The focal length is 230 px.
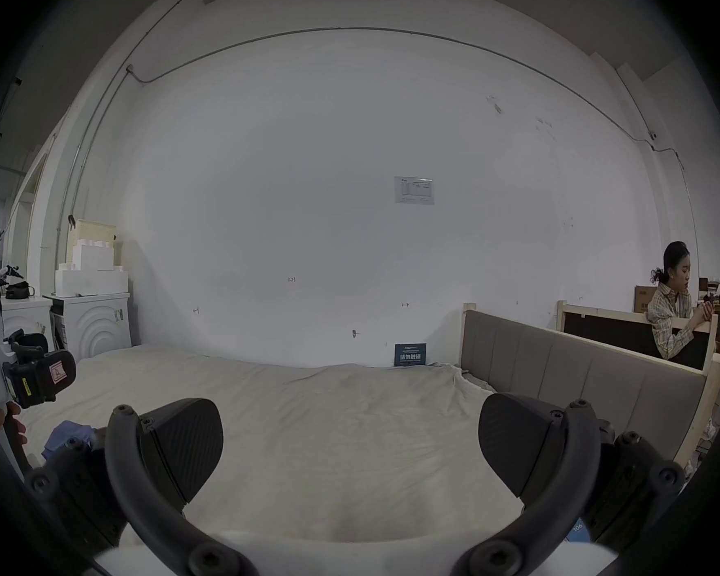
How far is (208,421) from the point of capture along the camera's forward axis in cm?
6.9

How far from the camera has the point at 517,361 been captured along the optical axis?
2.131 ft

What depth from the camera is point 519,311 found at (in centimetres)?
124.0

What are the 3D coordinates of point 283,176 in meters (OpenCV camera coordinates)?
(-0.440, -0.643, 1.191)

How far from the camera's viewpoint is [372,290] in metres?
1.22

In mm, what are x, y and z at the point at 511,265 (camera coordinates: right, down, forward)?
(930, -133, 1229)

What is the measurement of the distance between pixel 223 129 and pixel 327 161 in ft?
2.73

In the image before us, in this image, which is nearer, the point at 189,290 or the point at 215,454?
the point at 215,454

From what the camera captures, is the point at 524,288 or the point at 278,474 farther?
the point at 524,288

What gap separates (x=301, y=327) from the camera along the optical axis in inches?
47.81

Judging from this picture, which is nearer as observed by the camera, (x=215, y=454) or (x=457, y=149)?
(x=215, y=454)

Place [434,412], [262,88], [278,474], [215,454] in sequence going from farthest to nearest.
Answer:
[262,88]
[434,412]
[278,474]
[215,454]

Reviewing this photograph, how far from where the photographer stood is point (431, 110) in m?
1.19

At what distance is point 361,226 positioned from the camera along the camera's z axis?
120.8 cm

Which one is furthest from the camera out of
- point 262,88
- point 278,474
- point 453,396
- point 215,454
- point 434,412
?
point 262,88

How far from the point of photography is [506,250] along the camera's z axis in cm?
122.6

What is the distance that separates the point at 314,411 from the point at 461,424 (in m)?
0.49

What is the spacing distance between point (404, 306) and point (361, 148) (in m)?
0.94

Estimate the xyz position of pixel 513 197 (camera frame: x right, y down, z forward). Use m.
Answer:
(0.997, -0.576, 1.214)

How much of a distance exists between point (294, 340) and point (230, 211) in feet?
2.76

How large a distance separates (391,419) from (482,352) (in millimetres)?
508

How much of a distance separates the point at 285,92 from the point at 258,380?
1786mm

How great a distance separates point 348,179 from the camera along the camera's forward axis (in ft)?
3.93
